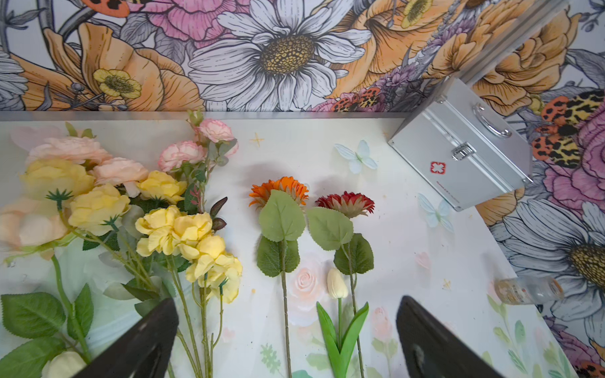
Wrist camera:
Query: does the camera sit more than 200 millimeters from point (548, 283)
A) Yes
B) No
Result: A) Yes
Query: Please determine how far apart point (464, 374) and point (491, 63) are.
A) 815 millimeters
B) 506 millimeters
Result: A) 815 millimeters
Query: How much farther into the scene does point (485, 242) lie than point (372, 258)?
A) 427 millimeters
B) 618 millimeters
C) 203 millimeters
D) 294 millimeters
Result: C) 203 millimeters
